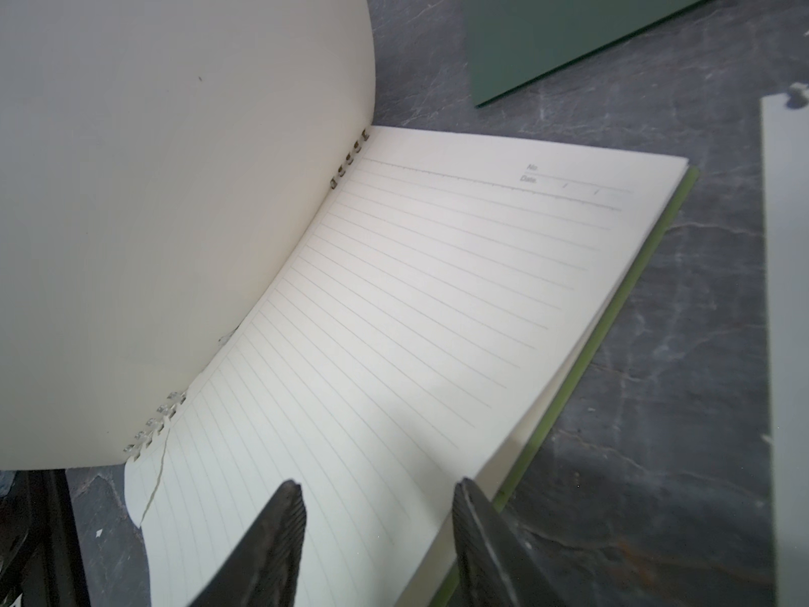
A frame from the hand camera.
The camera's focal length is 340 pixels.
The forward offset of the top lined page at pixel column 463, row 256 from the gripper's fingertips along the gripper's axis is 84 mm.
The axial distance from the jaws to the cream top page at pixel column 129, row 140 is 82 mm.
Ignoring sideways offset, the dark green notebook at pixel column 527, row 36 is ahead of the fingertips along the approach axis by 174 mm.
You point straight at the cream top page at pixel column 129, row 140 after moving 98 mm to the left and 82 mm up.
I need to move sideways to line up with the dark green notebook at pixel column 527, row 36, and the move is 83 mm to the right.
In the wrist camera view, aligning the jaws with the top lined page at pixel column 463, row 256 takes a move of 37 mm to the right and 37 mm up.
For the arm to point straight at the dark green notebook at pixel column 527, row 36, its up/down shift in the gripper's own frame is 128 mm up.
